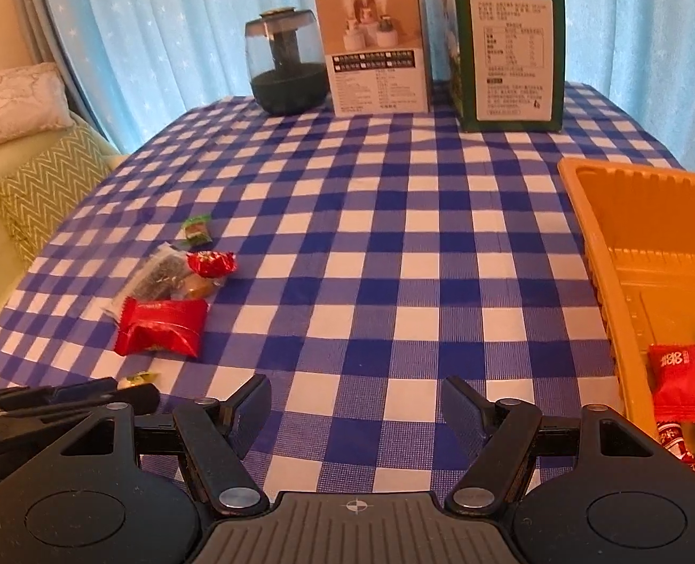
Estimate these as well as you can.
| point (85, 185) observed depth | 104 cm. |
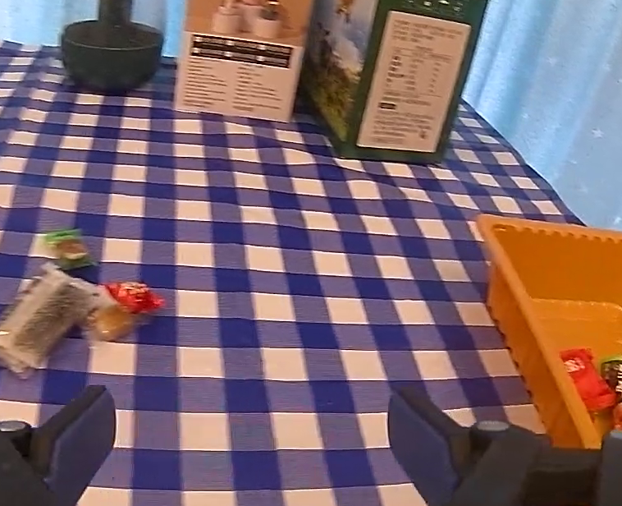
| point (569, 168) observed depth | 104 cm. |
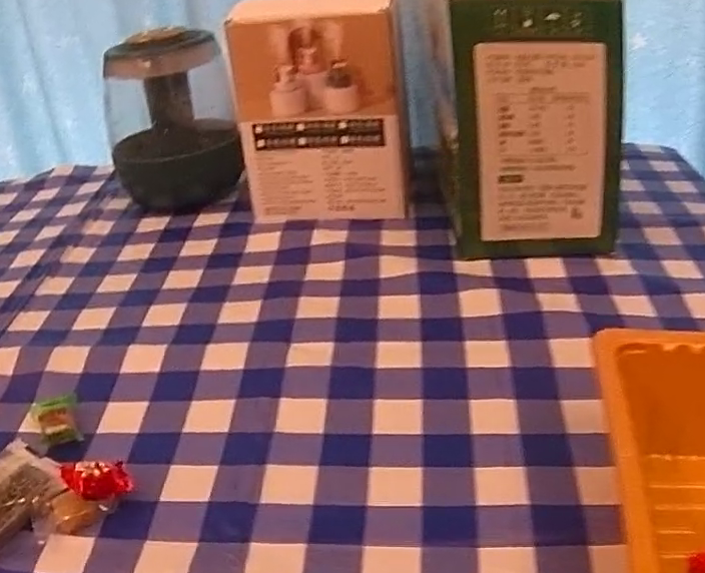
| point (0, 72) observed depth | 104 cm. |
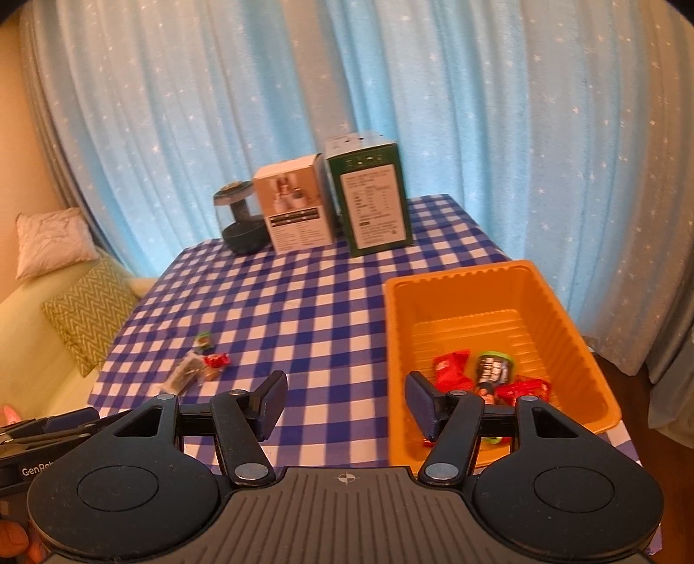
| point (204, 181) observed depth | 102 cm. |
